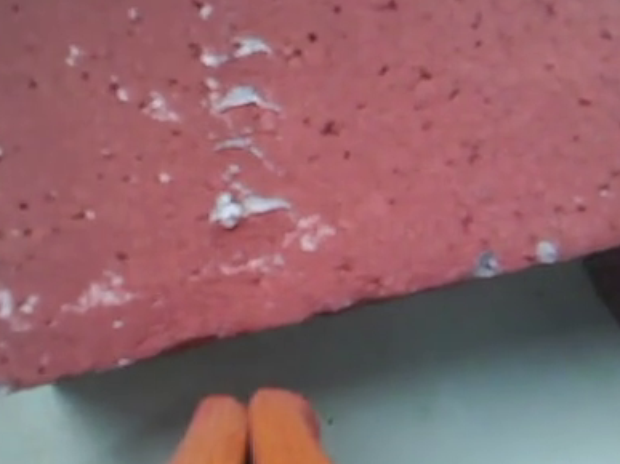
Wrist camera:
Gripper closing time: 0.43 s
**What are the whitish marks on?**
The whitish marks are on the rough red block.

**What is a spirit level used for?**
A spirit level is used to check whether a surface is level or upright.

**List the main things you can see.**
red block, two orange gripper tips, pale surface

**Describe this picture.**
A close-up shows a pitted red block with whitish marks above a pale surface, with two orange gripper tips at the bottom edge.

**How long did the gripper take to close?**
0.43 s

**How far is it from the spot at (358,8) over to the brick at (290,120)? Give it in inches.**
0.8 inches.

